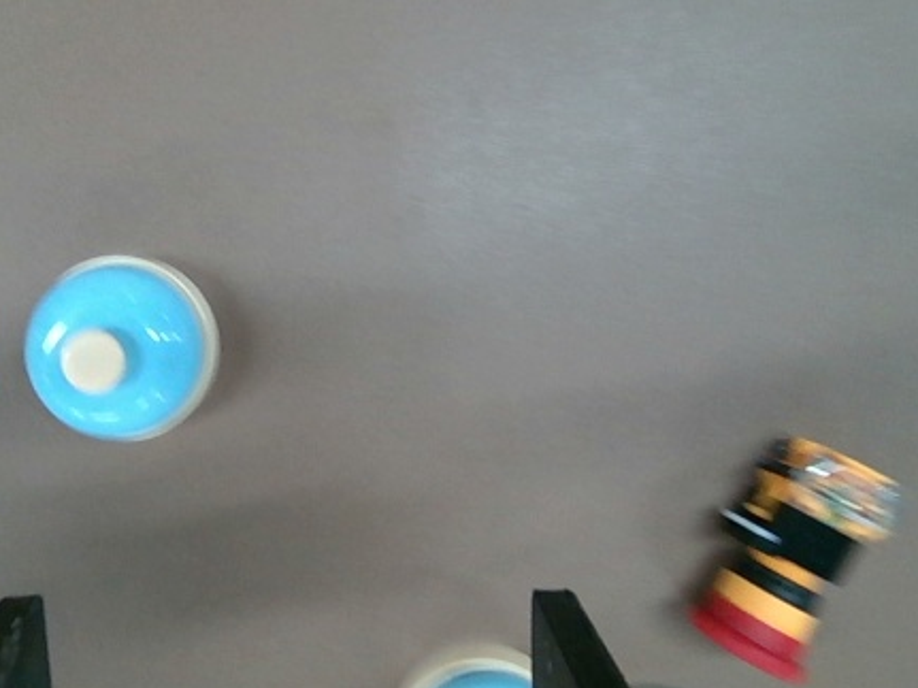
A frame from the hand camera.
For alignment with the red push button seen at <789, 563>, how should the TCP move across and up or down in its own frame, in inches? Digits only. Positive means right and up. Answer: +6.2, -1.4
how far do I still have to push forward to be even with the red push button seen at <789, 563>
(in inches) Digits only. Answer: 3.9
